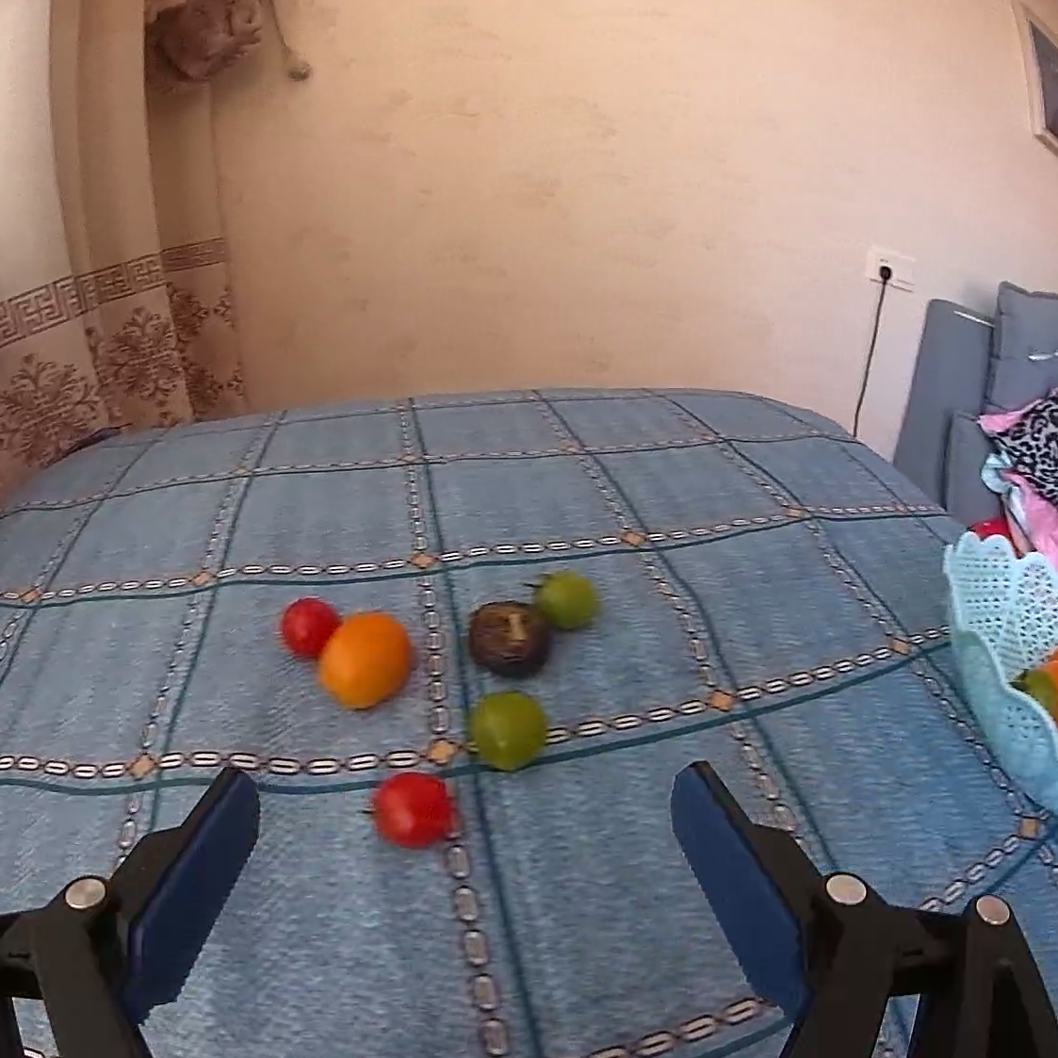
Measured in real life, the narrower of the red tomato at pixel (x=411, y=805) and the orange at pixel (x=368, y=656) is the red tomato.
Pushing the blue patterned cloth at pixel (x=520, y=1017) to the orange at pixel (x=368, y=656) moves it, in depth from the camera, farther
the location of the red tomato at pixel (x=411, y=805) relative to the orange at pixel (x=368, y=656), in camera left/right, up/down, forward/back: 2.1 centimetres right, 4.6 centimetres down and 4.5 centimetres back
